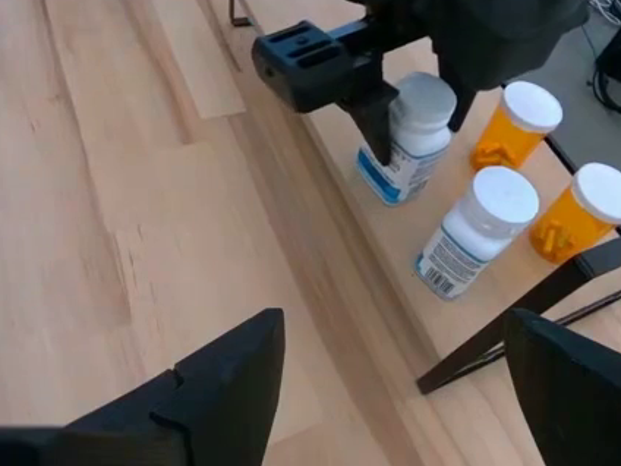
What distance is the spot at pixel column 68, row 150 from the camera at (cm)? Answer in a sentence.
In camera coordinates, the spot at pixel column 68, row 150 has a depth of 38.5cm.

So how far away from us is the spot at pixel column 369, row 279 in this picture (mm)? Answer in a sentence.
In this image, the depth of the spot at pixel column 369, row 279 is roughly 360mm.

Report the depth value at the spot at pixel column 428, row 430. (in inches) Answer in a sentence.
In camera coordinates, the spot at pixel column 428, row 430 has a depth of 12.0in.

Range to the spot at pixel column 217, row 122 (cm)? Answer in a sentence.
The estimated depth of the spot at pixel column 217, row 122 from the camera is 42.4cm.

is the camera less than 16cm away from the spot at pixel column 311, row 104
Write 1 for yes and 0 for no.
0

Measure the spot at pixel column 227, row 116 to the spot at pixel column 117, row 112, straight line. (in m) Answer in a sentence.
The direct distance between the spot at pixel column 227, row 116 and the spot at pixel column 117, row 112 works out to 0.089m.

